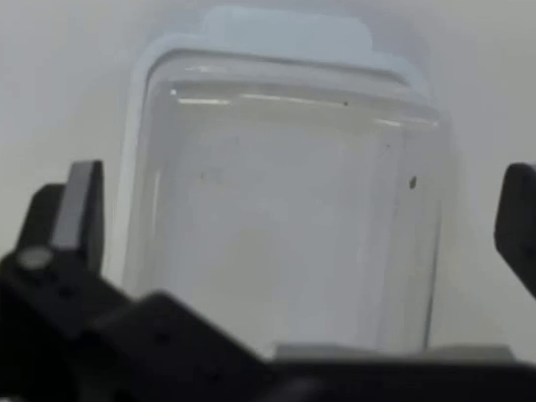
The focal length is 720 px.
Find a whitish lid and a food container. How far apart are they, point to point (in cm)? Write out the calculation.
Whitish lid: pixel (285, 30), depth ≈ 27.3 cm
Food container: pixel (260, 145), depth ≈ 27.5 cm
Offset across the image ≈ 4.5 cm
Depth offset = 27.5 - 27.3 = 0.2 cm
Distance = sqrt(offset across the image^2 + depth offset^2) = sqrt(4.5^2 + 0.2^2) = 4.5 cm
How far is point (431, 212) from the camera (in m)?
0.272
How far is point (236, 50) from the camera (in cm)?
27.5
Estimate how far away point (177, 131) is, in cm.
27.8
